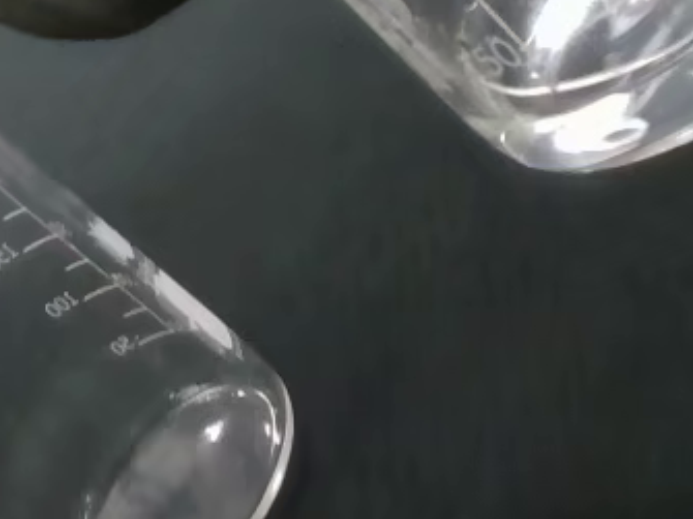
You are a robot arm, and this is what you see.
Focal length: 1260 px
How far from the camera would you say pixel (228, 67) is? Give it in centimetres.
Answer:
39.1
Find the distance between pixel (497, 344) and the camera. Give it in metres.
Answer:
0.231
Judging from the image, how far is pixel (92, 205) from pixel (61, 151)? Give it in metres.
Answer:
0.054
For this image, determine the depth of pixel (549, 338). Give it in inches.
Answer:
8.8
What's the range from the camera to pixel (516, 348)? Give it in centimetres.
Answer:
22.7
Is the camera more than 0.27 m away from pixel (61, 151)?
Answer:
Yes
